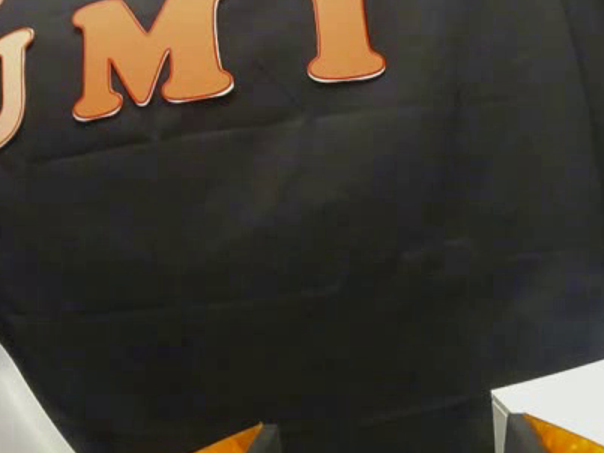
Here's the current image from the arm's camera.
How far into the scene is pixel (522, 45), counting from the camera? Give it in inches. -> 43.0 inches or so.
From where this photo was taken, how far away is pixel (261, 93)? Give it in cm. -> Depth: 113.3 centimetres.
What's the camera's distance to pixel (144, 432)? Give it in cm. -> Looks like 125.7 centimetres.
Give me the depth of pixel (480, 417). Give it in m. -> Estimated at 1.187 metres.
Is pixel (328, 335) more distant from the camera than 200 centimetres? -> Nope
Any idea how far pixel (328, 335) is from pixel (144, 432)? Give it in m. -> It comes to 0.676 metres.
